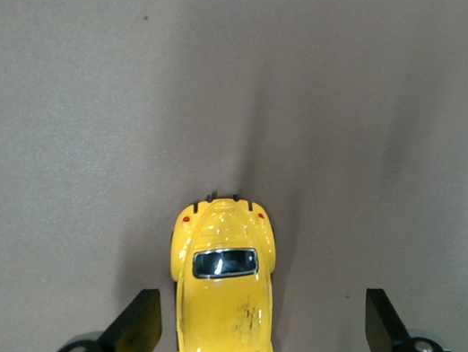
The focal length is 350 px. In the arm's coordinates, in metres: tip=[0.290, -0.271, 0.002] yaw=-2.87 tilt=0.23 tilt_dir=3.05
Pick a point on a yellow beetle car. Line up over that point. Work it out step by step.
Yellow beetle car: pixel (222, 265)
Going straight down, the gripper lands at: (264, 295)
Offset right in the picture ≈ -0.018 m
Offset up in the picture ≈ 0.026 m
Picture right, in the arm's axes = (cos(yaw), sin(yaw)) = (cos(-2.87), sin(-2.87)) = (-0.963, -0.268)
Picture up, in the arm's axes = (-sin(yaw), cos(yaw)) = (0.268, -0.963)
Move = offset right × picture right + offset up × picture up = -0.018 × (-0.963, -0.268) + 0.026 × (0.268, -0.963) = (0.024, -0.020) m
New position = tip + move = (0.290, -0.271) + (0.024, -0.020) = (0.314, -0.291) m
Distance to move = √(0.024² + (-0.020)²) = 0.031 m
Lined up already (within 0.02 m)? 0.031 ≥ 0.02, so no
